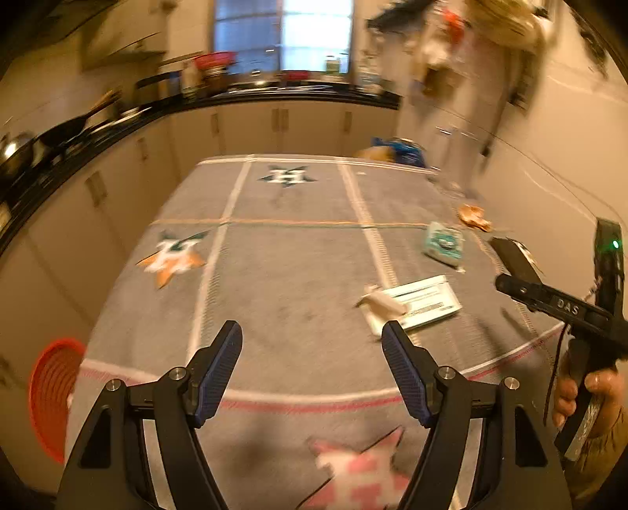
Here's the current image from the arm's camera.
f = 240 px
[INFO] distance from the white box seen at (416, 304) to pixel (398, 419) (cm): 12.2
[INFO] depth at the white box seen at (416, 304) (cm): 23.8
[INFO] depth of pixel (194, 234) (cm): 31.3
[INFO] real distance pixel (225, 102) to pixel (194, 234) (cm): 125.9
[INFO] depth diff pixel (225, 102) - pixel (398, 419) (cm): 97.0
[INFO] distance camera to pixel (297, 337) (cm): 21.9
[INFO] farther target (pixel (387, 102), pixel (496, 269)): pixel (387, 102)
